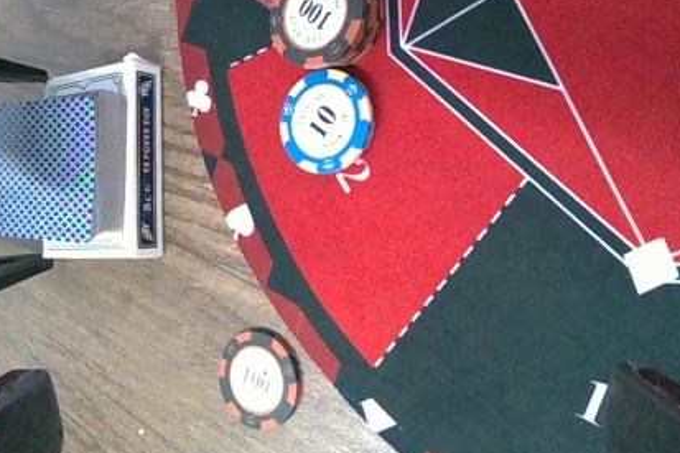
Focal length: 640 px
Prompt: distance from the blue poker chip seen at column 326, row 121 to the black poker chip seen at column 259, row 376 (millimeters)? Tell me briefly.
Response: Roughly 108 mm.

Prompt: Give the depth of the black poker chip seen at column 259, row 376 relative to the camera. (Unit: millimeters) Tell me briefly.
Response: 262 mm, roughly.

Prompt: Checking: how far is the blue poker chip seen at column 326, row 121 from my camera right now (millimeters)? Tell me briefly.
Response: I'd estimate 244 mm.

